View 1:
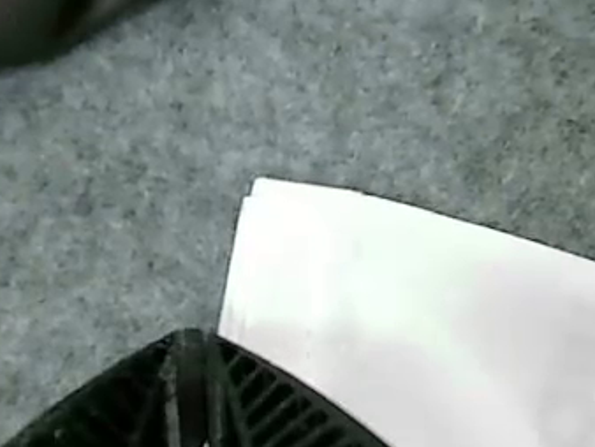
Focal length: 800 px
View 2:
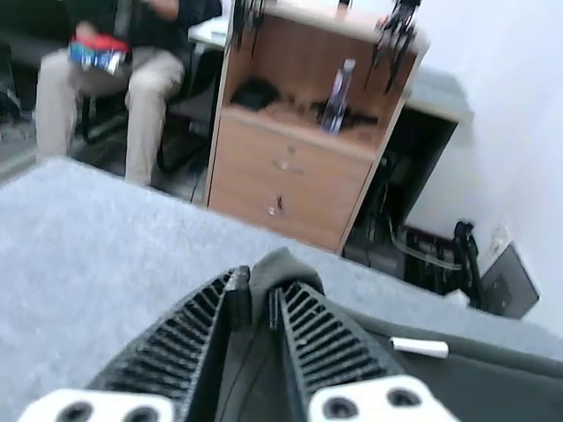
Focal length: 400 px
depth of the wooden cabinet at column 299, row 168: 135.8 centimetres
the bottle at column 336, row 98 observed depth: 131.6 centimetres
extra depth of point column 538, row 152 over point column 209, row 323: 116.6 centimetres
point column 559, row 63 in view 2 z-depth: 120.4 centimetres
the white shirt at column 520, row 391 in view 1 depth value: 14.6 centimetres
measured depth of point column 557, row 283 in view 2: 104.6 centimetres
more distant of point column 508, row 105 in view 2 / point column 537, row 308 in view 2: point column 508, row 105 in view 2
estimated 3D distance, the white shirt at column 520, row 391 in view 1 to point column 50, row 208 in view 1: 8.8 centimetres
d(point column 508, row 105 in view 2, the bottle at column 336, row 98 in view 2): 60.8 centimetres
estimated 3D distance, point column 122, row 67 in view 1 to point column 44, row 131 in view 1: 1.7 centimetres
